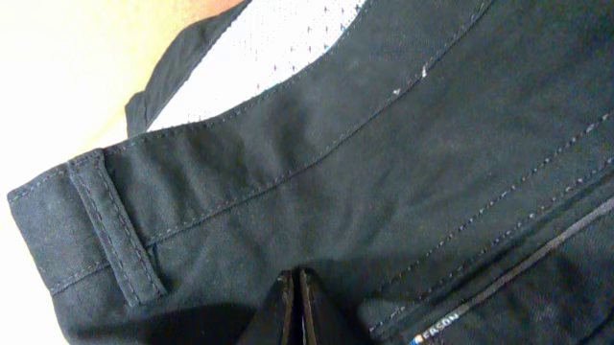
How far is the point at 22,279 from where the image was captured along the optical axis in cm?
19.6

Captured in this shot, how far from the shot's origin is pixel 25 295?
189mm

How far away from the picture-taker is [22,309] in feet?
0.611

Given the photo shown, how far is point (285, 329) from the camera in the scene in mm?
61

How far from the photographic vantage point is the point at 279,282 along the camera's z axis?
82mm
